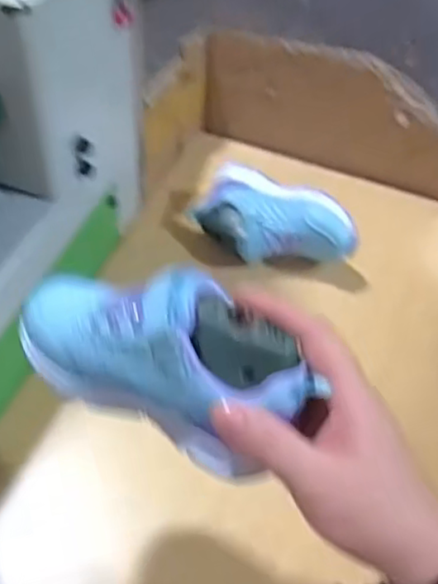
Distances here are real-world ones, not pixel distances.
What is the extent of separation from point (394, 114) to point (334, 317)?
252mm

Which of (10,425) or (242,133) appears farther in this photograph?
(242,133)

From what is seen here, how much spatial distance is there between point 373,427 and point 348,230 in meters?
0.381

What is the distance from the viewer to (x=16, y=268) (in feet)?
1.689

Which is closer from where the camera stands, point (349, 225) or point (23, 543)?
point (23, 543)

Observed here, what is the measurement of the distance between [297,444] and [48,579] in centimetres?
27.9

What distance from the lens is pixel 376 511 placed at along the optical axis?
11.64 inches

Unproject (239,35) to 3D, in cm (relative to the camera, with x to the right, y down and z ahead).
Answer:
(2.2, -29.0, 77.9)

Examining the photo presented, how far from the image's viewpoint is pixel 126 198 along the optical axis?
0.698m

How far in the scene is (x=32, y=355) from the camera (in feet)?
1.200

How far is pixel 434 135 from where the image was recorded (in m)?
0.753

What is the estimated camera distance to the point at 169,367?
0.324m

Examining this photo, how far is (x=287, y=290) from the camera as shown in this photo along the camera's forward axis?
69.1 cm

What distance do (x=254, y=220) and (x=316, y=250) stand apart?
72mm

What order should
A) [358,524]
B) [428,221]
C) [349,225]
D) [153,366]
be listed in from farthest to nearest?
[428,221] → [349,225] → [153,366] → [358,524]

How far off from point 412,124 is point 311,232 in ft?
0.636

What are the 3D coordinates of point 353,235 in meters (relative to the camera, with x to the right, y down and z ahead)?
(0.134, -0.055, 0.666)

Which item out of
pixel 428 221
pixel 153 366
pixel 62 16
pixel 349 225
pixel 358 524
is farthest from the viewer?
pixel 428 221

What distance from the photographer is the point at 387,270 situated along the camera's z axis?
0.716m

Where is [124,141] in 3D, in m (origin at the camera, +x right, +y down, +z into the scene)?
(-0.094, -0.146, 0.654)

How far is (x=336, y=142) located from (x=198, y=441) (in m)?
0.553

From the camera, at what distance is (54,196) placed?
558mm

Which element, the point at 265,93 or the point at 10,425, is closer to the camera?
the point at 10,425
